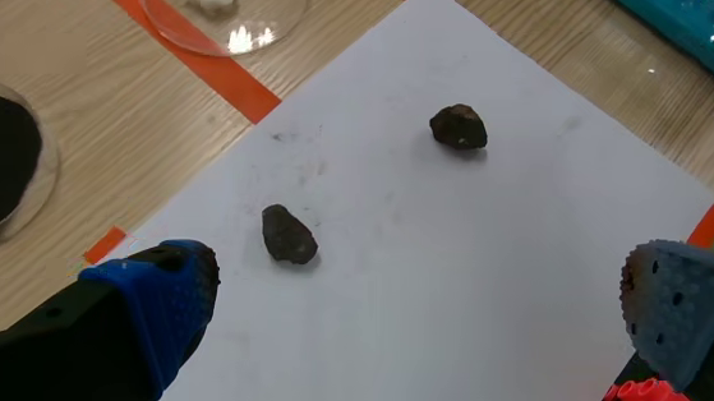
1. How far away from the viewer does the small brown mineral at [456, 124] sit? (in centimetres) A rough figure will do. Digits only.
24
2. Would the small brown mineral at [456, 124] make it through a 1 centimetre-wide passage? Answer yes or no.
no
